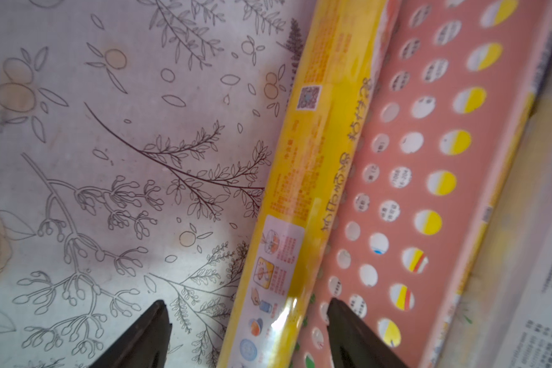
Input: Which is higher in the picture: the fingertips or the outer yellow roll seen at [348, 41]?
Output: The outer yellow roll seen at [348, 41] is higher in the picture.
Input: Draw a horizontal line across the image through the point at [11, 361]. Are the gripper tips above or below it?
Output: In the image, the gripper tips are above the point at [11, 361].
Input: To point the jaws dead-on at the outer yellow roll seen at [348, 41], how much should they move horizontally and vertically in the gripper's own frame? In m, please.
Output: It's 0.041 meters right and 0.099 meters up in the gripper's frame.
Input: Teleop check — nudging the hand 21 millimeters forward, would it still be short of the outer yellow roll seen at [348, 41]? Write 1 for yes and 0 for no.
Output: 1
